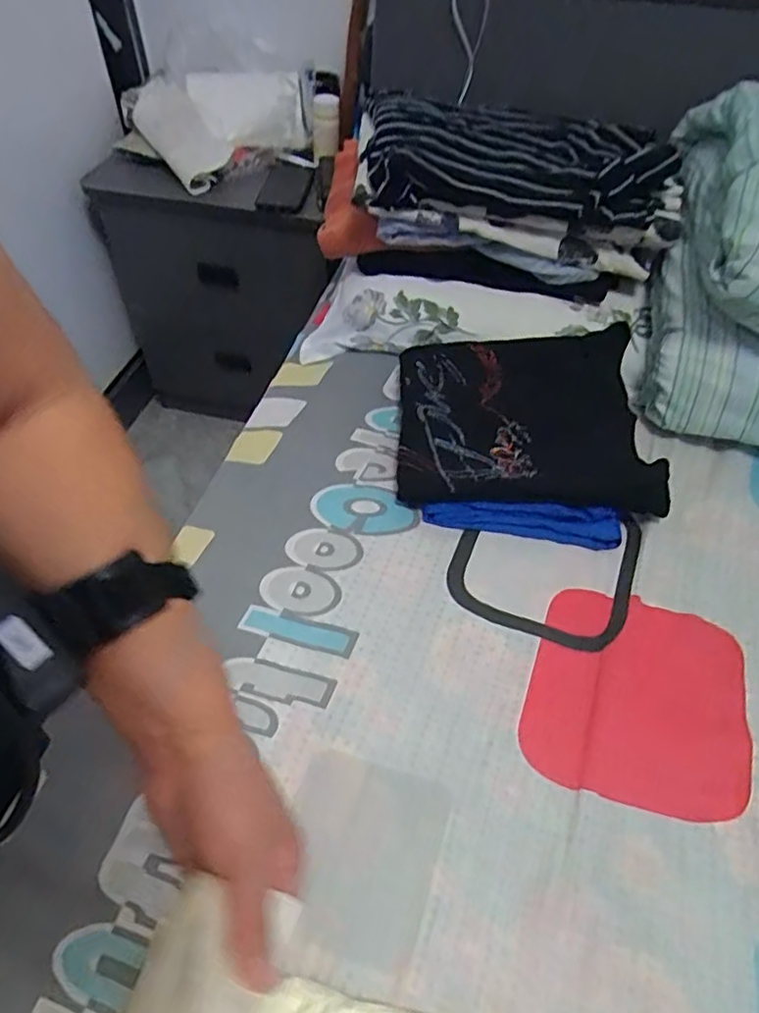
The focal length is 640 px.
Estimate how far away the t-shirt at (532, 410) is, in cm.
73.7
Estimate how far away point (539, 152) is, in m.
0.77
